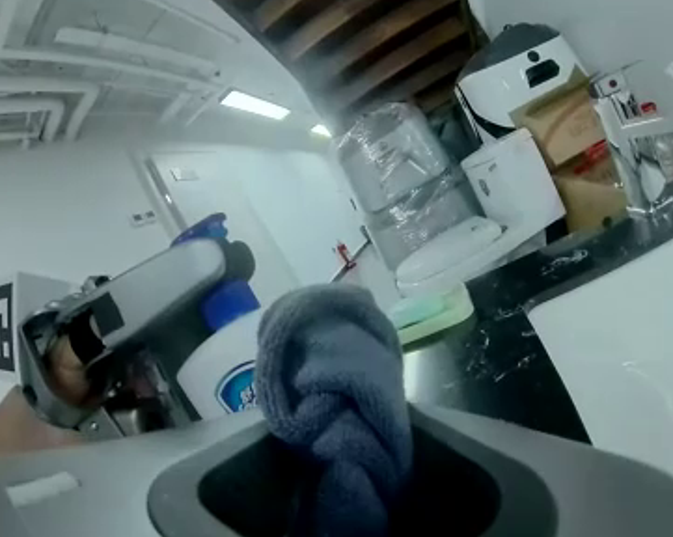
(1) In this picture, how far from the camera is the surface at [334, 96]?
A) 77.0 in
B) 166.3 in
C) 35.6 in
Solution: A
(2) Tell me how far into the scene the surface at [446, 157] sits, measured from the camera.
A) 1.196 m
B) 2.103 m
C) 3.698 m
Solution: A
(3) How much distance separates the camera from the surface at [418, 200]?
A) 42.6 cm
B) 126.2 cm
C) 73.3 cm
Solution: B
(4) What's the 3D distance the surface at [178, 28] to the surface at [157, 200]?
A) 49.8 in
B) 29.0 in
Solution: A
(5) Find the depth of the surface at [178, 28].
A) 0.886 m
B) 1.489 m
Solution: B
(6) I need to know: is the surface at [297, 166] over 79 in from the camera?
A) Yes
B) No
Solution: A
